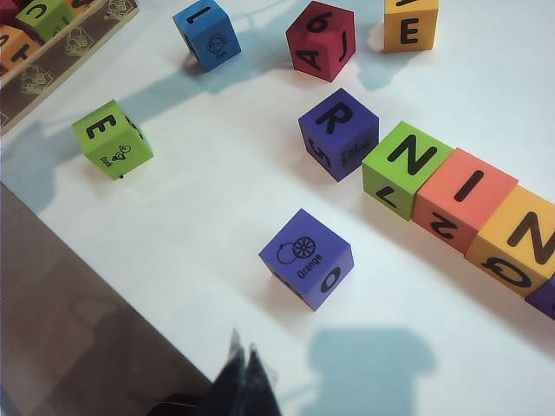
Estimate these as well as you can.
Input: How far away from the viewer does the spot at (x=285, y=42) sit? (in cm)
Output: 47.7
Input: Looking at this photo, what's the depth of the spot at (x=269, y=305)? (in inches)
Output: 13.5
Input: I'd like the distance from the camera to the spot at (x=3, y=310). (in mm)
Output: 1315
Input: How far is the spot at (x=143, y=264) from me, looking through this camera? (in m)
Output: 0.388
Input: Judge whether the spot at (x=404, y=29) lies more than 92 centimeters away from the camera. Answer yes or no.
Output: no
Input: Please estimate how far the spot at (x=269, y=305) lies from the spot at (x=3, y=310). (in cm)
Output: 136.1
